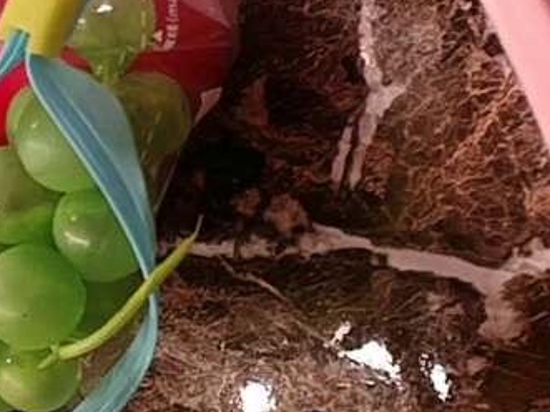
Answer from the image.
Camera-to-pixel [489, 407] range? Round it. Answer: 0.13 meters
Camera-to-pixel [396, 24] range? Round it. Answer: 0.14 meters
Camera-to-pixel [472, 93] range? Round it. Answer: 0.13 meters
Camera-to-pixel [258, 324] range? Round it. Answer: 0.17 meters
Camera-to-pixel [402, 309] range? Round it. Answer: 0.14 meters
Camera-to-pixel [378, 42] range? Round it. Answer: 0.15 meters
What's the depth to pixel [314, 113]? Round it. Answer: 0.16 meters
